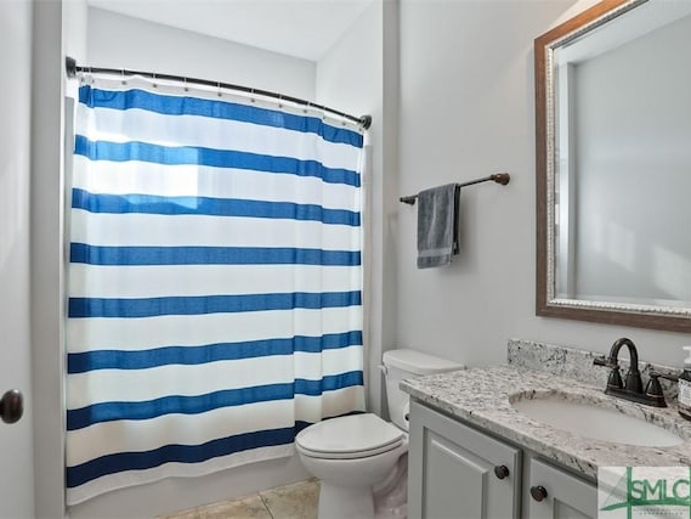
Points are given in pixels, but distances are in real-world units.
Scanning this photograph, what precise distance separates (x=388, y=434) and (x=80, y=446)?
4.30 feet

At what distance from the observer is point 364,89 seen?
7.72ft

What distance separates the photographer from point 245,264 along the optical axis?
6.33 ft

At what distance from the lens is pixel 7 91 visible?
117 centimetres

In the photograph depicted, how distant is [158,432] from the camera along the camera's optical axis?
5.78 ft

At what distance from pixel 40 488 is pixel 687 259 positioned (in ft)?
7.73

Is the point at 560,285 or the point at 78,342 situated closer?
the point at 560,285

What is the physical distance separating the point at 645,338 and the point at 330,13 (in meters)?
2.31

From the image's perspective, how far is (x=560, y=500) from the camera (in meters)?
0.78

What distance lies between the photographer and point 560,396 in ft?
3.76

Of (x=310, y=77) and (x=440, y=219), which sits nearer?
(x=440, y=219)

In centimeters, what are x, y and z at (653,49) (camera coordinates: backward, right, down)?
(-113, 87, -60)

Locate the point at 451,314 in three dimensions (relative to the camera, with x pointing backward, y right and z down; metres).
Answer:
(-1.79, 0.48, 0.25)

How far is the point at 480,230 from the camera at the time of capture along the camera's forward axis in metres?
1.66

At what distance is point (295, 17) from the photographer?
2.38 meters

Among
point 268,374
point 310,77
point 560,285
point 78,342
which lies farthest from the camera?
point 310,77

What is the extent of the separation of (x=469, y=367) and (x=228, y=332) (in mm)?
1127

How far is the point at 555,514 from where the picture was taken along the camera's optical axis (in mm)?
798

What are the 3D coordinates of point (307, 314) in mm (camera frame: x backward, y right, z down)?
(-2083, -204, 293)

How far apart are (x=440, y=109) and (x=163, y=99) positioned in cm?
131

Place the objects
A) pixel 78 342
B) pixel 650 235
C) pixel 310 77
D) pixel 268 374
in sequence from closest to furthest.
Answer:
pixel 650 235
pixel 78 342
pixel 268 374
pixel 310 77

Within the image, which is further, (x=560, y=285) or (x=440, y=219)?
(x=440, y=219)

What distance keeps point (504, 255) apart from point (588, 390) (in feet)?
1.86
